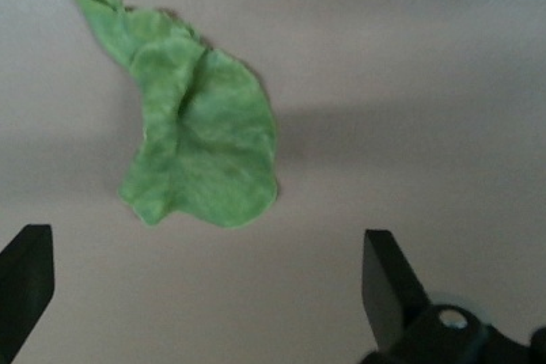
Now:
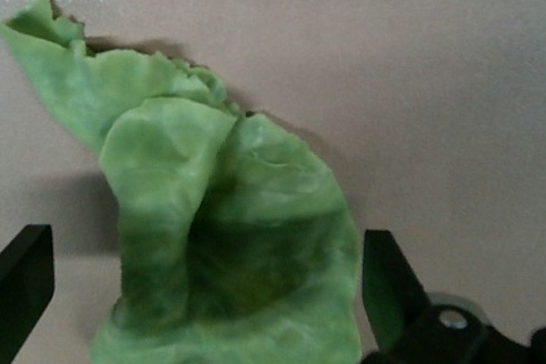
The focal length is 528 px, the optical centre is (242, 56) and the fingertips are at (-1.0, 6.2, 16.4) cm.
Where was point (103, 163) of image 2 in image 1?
[133, 71]
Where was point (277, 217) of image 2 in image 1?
[227, 105]
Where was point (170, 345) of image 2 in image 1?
[166, 171]
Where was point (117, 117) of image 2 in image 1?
[140, 47]
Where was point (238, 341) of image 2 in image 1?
[204, 169]
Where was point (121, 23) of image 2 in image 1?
out of view
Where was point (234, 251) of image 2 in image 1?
[203, 124]
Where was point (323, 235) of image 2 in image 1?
[254, 119]
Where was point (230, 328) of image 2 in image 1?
[200, 160]
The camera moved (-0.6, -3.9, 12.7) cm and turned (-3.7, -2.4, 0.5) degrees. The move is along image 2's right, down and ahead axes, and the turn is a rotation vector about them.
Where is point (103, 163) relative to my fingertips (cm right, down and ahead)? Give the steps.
In image 1: (133, 71)
Lens distortion: small
With the camera's turn undone = (133, 71) rotated by (3.7, 2.4, -0.5) degrees = (156, 38)
Parallax in y = 38 - 163 = -125 px
Pixels from centre = 38 - 56 = -18 px
Depth = (focal length * move down - pixels from centre * move ahead) / parallax = (528 * (-3.9) - (-18) * 12.7) / (-125) = (-2059.2 - (-228.6)) / (-125) = -1830.6 / (-125) = 14.6 cm
Right of the camera = (x - centre x) * depth / focal length = (103 - 242) * 14.6 / 528 = -3.8 cm
Down from the camera = (y - centre y) * depth / focal length = (163 - 56) * 14.6 / 528 = 3.0 cm
From the fingertips = (right, down, depth) - fingertips = (-3.8, 3.0, 14.6) - (-1.0, 6.2, 16.4) = (-2.8, -3.2, -1.8) cm
Would the fingertips close on that exact spot? no
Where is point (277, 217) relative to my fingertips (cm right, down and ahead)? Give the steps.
In image 1: (227, 105)
Lens distortion: small
With the camera's turn undone = (227, 105) rotated by (3.7, 2.4, -0.5) degrees = (249, 71)
Parallax in y = 71 - 217 = -146 px
Pixels from centre = 71 - 56 = 15 px
Depth = (focal length * move down - pixels from centre * move ahead) / parallax = (528 * (-3.9) - 15 * 12.7) / (-146) = (-2059.2 - 190.5) / (-146) = -2249.7 / (-146) = 15.4 cm
Right of the camera = (x - centre x) * depth / focal length = (277 - 242) * 15.4 / 528 = 1.0 cm
Down from the camera = (y - centre y) * depth / focal length = (217 - 56) * 15.4 / 528 = 4.7 cm
From the fingertips = (right, down, depth) - fingertips = (1.0, 4.7, 15.4) - (-1.0, 6.2, 16.4) = (2.0, -1.5, -1.0) cm
Would the fingertips close on that exact spot? maybe
